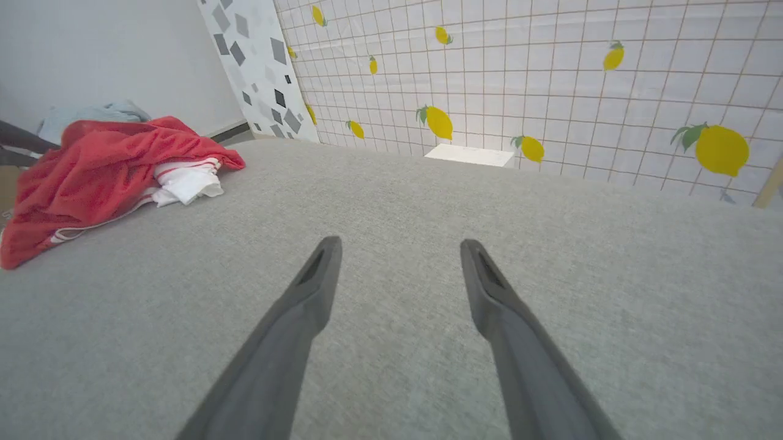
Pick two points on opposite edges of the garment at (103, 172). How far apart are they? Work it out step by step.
Physical span ≈ 10.6 cm
Edge pixels: (81, 120), (122, 214)
Span in pixels = √((122 − 81)² + (214 − 120)²) = 103 px
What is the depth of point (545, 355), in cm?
6.6
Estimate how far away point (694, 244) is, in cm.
16.1
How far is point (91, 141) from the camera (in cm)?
26.9
